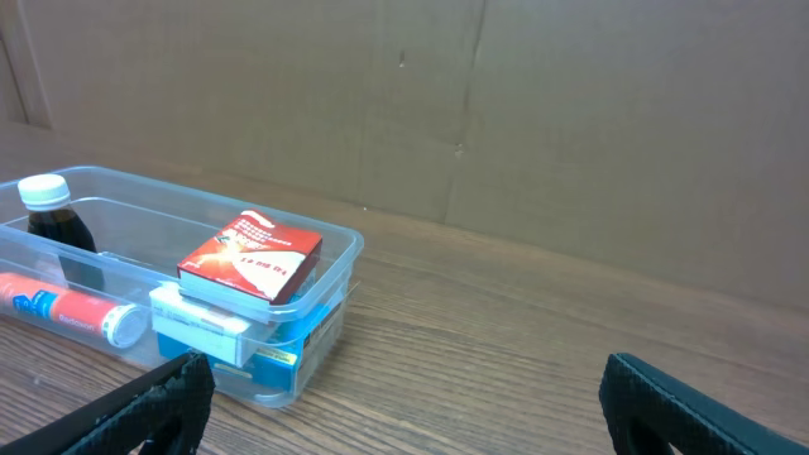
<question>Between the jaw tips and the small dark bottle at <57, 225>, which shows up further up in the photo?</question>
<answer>In the photo, the small dark bottle at <57, 225> appears further up.</answer>
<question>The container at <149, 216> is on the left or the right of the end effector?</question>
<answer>Left, no doubt.</answer>
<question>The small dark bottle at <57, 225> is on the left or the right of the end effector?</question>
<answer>Left, no doubt.</answer>
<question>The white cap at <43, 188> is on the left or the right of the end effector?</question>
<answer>Left, no doubt.</answer>
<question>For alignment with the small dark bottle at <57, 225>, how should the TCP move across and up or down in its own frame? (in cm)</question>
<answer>Move 29.2 cm left and 7.1 cm down.</answer>
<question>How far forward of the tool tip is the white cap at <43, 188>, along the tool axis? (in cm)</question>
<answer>About 23.7 cm, forward only.</answer>
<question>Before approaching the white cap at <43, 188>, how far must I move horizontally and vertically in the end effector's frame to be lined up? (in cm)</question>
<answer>Move 29.1 cm left and 3.8 cm down.</answer>
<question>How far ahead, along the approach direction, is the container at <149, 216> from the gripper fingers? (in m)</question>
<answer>Estimated 0.314 m.</answer>
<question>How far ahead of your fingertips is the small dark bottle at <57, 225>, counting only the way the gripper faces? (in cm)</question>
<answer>23.8 cm ahead.</answer>
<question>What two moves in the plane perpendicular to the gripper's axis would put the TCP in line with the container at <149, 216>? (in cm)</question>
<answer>It's 26.2 cm left and 9.5 cm down in the gripper's frame.</answer>
